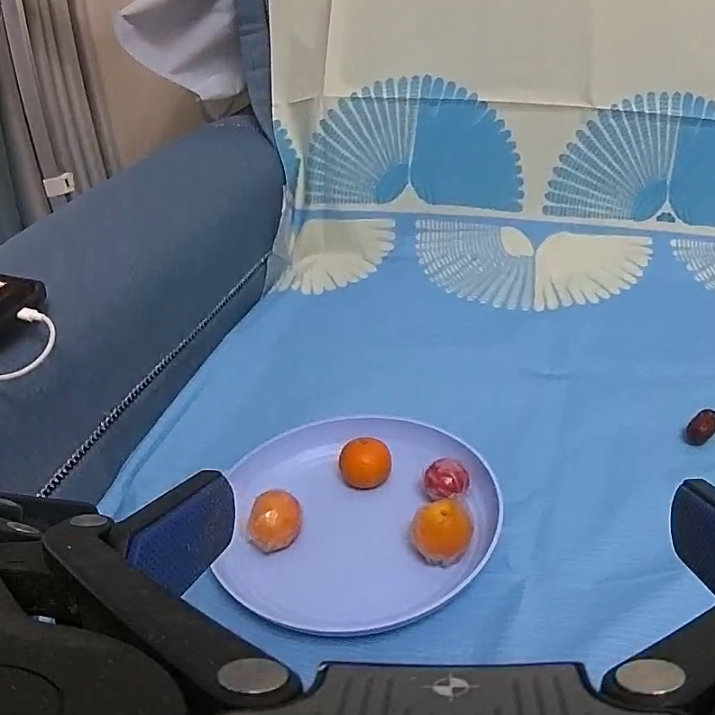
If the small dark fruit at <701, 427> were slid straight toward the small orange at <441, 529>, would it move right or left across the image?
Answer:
Left.
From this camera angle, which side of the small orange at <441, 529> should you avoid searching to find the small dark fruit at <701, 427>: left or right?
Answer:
Left.
